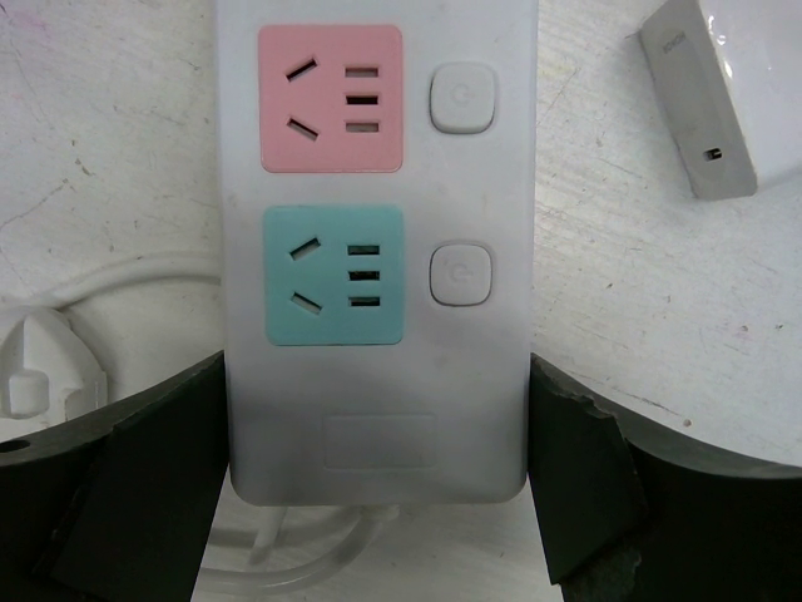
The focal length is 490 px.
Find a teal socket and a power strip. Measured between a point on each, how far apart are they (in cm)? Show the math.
Teal socket: at (332, 257), depth ≈ 11.9 cm
Power strip: at (377, 119), depth ≈ 11.6 cm
Offset in the image plane ≈ 3.4 cm
Depth offset = 11.9 - 11.6 = 0.3 cm
Straight-line distance = sqrt(offset in the image plane^2 + depth offset^2) = sqrt(3.4^2 + 0.3^2) = 3.4 cm
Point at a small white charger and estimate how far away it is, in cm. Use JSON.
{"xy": [724, 57], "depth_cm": 11.8}
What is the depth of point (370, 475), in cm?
12.7
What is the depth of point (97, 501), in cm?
7.7
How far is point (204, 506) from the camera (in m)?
0.119
